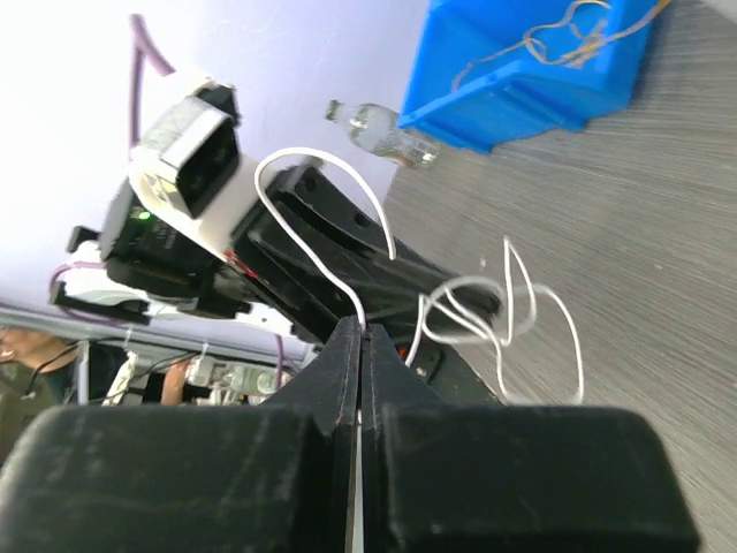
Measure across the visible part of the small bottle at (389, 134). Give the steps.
Physical size ≈ 16.8 cm
Edge pixels: (328, 108), (437, 155)
Size in the image = sqrt((437 - 328)^2 + (155 - 108)^2) = 119 px
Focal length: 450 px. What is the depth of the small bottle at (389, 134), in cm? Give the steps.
Distance from the camera = focal length * physical size / size in the image = 450 * 16.8 / 119 = 63.5 cm
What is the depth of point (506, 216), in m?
0.49
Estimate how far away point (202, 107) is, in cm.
19.8
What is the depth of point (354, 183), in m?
0.82
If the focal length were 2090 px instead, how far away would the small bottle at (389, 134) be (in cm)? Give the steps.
Distance from the camera = focal length * physical size / size in the image = 2090 * 16.8 / 119 = 295.1 cm
